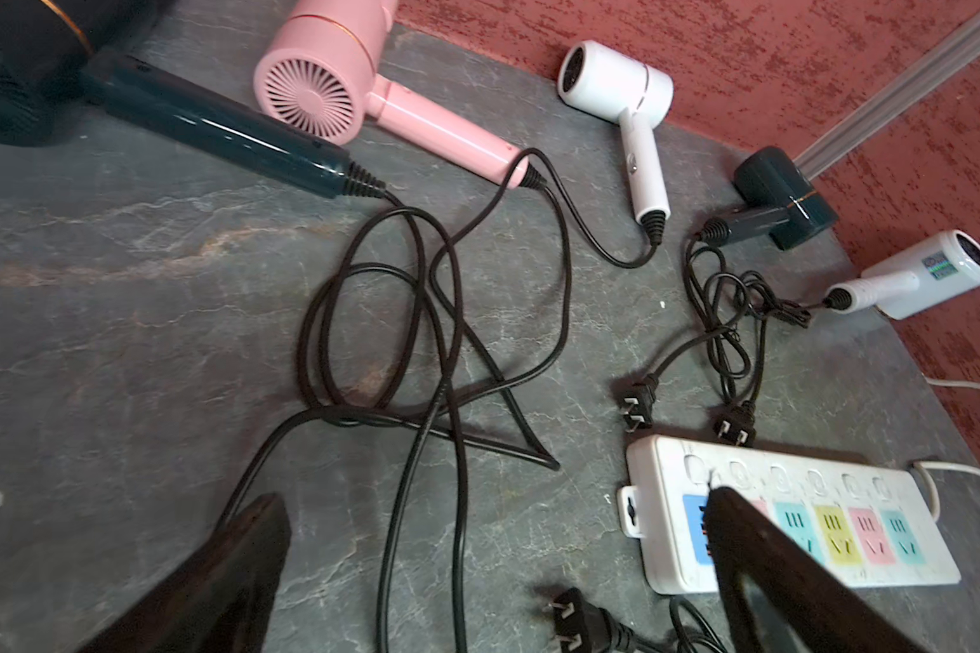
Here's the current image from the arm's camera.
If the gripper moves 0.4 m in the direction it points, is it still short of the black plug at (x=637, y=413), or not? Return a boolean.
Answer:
False
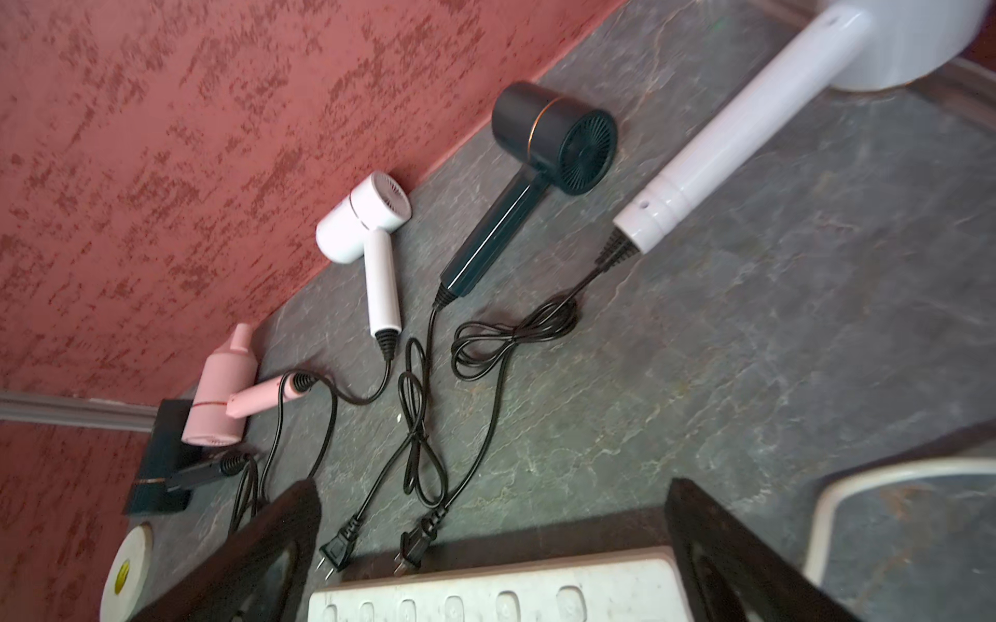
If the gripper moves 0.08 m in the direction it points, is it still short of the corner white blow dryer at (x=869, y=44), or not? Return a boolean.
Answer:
True
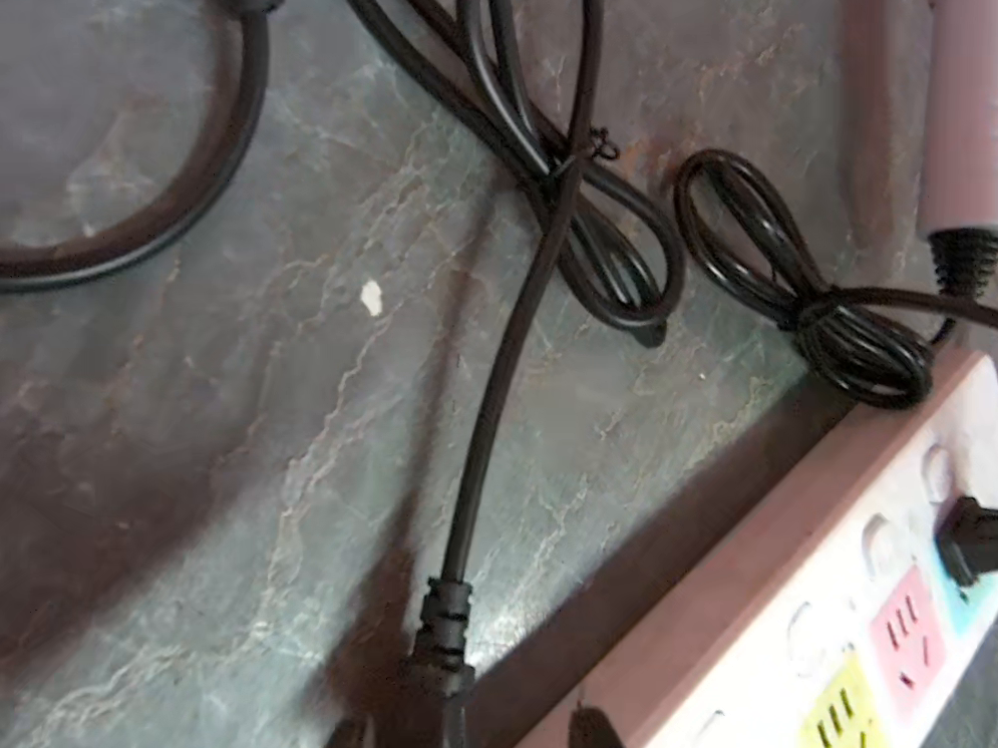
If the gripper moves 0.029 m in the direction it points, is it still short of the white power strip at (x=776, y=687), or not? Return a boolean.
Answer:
True
